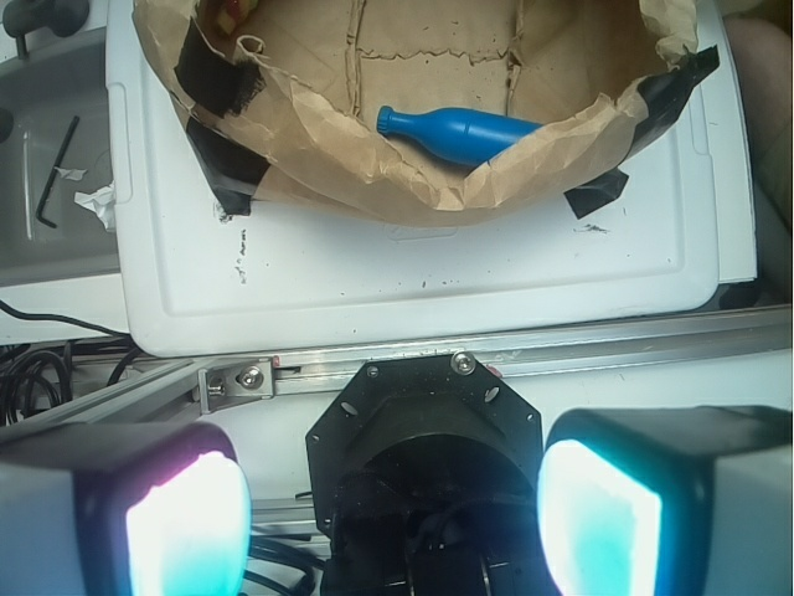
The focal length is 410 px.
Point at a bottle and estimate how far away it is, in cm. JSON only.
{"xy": [475, 142], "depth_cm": 27.4}
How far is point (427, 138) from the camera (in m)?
0.283
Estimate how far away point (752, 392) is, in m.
0.309
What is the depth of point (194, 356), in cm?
32.4
